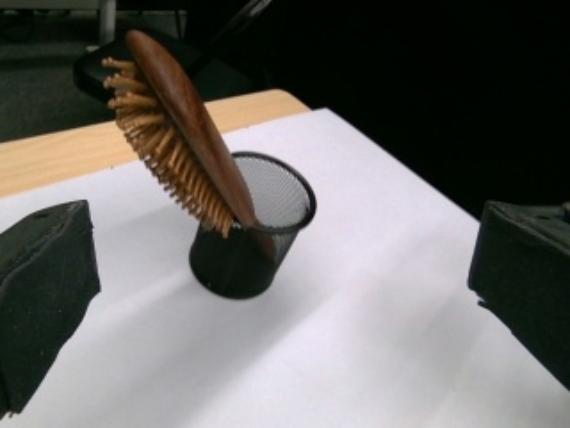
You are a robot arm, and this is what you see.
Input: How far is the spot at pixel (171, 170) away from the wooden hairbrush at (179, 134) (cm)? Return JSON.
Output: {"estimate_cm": 1.8}
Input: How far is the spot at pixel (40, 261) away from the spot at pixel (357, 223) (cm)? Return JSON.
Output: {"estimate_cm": 42.7}
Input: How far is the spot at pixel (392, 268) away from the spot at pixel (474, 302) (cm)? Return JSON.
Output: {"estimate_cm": 10.2}
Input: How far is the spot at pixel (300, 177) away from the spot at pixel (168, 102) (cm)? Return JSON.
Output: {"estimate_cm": 17.8}
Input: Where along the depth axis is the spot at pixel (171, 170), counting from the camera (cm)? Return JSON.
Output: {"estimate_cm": 18.3}
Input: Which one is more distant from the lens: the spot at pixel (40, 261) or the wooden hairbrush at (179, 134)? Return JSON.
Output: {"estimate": "wooden hairbrush at (179, 134)"}
